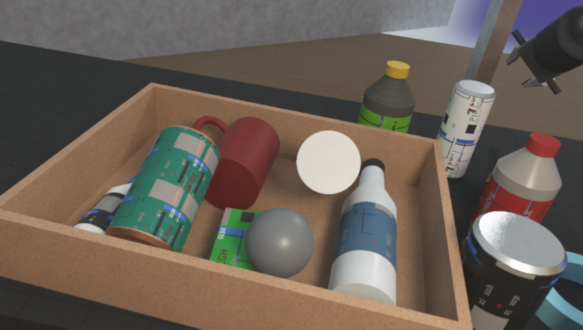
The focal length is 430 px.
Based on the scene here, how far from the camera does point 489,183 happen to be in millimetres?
492

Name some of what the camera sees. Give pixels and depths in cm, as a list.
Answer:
- can (167, 190): 37.9 cm
- bottle (523, 181): 45.2 cm
- mug (240, 161): 46.9 cm

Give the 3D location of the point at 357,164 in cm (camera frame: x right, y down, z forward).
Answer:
(6.0, 0.0, 39.7)

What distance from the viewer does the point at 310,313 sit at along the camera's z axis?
33.5 centimetres

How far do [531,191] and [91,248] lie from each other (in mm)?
424

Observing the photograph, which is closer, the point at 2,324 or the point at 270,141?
the point at 2,324

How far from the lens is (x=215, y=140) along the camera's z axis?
62.2 cm

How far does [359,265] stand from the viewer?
0.37 meters

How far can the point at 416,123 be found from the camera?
769 mm

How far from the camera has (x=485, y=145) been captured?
2.392 ft

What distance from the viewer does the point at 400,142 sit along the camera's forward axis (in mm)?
563

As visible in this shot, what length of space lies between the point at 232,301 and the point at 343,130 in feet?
0.97

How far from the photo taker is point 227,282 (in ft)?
1.10

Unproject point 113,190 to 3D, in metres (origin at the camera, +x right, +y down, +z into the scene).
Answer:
(-0.183, 0.026, 0.444)

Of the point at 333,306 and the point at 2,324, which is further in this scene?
the point at 2,324

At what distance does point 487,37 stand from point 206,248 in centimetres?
153.8

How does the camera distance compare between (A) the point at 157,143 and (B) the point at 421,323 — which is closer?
(B) the point at 421,323

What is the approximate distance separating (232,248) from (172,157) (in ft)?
0.33
